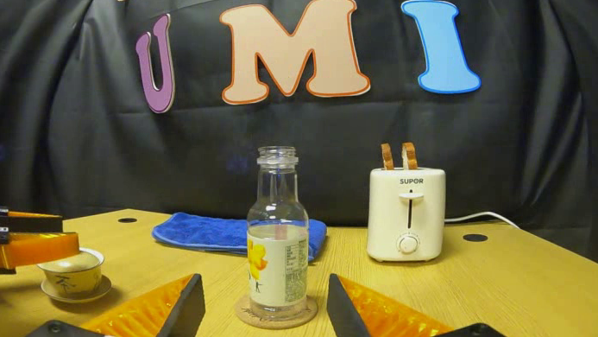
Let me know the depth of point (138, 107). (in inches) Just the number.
31.0

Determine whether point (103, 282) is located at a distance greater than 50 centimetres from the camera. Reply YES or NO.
NO

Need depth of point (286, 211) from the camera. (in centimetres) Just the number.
25.1

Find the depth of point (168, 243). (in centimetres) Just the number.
49.7

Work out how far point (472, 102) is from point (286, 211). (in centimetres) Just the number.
59.7

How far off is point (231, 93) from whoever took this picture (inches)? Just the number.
27.9

